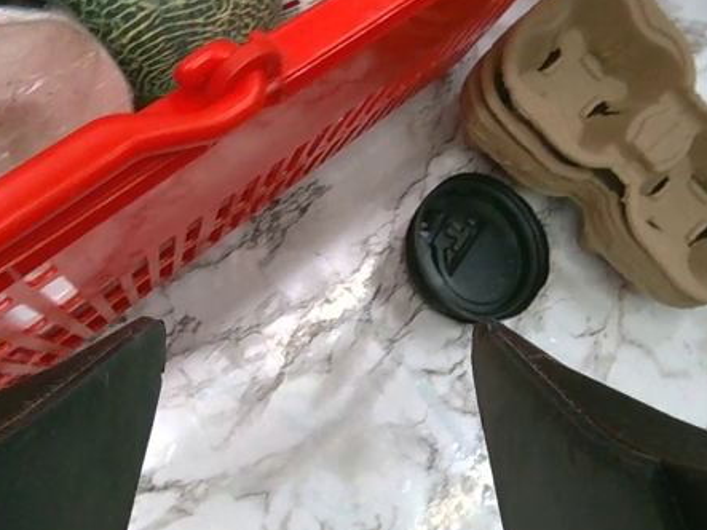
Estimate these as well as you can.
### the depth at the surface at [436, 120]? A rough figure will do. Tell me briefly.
Roughly 45 cm.

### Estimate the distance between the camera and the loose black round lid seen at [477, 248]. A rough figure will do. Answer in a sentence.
That's 40 cm.

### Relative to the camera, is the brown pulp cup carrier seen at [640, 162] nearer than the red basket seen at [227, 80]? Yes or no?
No

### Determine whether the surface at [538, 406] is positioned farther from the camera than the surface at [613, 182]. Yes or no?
No

